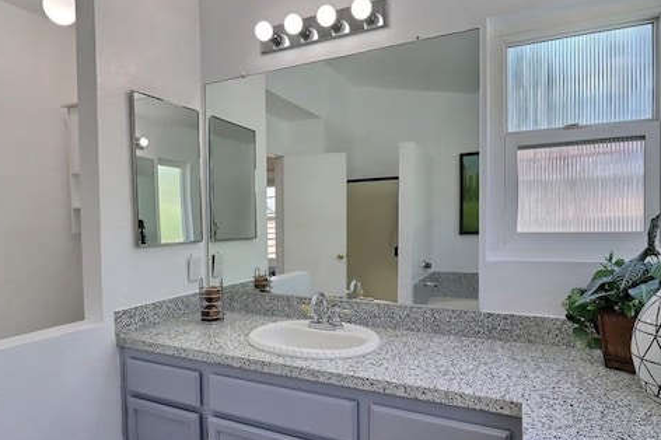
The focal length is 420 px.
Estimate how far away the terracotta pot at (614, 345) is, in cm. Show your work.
Endpoints: (615, 311), (615, 370)
Actual span ≈ 17.1 cm
Span in the image = 370 − 311 = 59 px
Depth = focal length × actual span / span in the image = 420 × 17.1 / 59 = 121.7 cm
